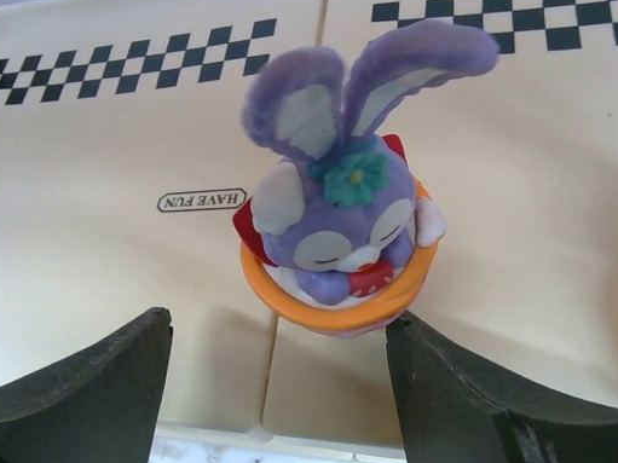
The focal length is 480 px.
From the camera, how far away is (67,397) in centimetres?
7.9

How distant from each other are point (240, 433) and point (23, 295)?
115mm

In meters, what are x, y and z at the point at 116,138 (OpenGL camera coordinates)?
(-0.093, 0.045, -0.228)

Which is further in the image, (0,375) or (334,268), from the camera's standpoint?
(0,375)

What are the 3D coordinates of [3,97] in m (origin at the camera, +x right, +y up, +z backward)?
(-0.175, 0.077, -0.268)

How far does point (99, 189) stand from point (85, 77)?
3.23 inches

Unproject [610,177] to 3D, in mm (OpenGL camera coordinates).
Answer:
(100, 18, -161)

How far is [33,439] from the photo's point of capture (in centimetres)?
6.8

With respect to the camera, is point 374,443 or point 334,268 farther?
point 374,443

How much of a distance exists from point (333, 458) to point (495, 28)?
29.9 cm

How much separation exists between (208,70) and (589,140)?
169 millimetres

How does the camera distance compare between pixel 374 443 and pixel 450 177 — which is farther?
pixel 450 177

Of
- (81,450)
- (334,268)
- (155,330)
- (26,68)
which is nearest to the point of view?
(81,450)

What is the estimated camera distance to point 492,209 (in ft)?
0.540

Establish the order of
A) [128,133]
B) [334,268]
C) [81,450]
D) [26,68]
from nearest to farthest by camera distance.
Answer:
[81,450], [334,268], [128,133], [26,68]

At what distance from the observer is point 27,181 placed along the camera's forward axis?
22.8cm

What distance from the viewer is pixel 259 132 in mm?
77

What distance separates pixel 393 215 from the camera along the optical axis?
9.8cm

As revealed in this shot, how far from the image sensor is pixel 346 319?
0.368 ft

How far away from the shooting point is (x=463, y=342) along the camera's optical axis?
14.4 centimetres

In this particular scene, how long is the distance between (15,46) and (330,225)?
289mm

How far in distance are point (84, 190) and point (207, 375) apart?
0.371 ft

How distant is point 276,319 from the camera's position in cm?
16.3
